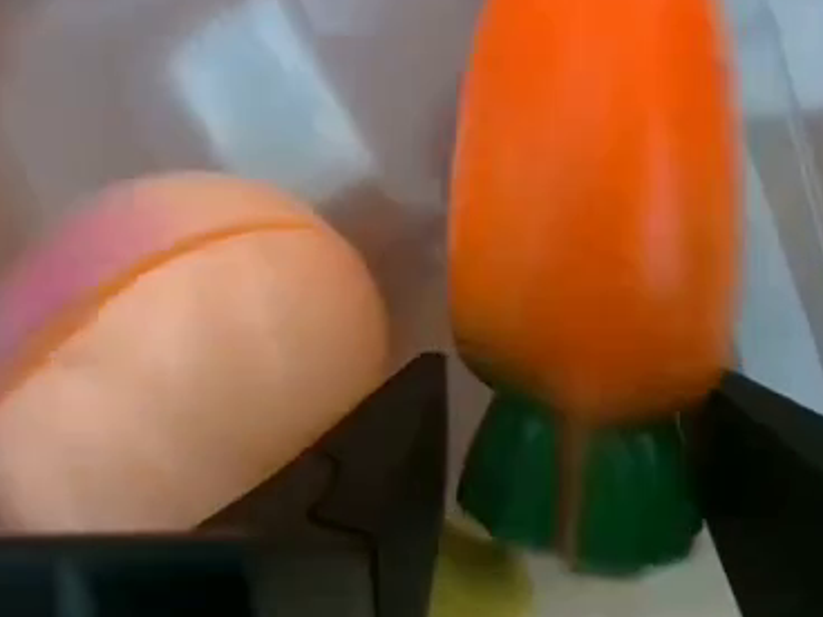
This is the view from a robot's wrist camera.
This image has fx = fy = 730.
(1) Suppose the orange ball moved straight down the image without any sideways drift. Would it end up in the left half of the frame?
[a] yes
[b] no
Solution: [a]
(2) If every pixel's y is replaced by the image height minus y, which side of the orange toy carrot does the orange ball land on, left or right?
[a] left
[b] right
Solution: [a]
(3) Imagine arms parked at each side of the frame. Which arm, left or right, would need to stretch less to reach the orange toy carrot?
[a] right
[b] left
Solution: [a]
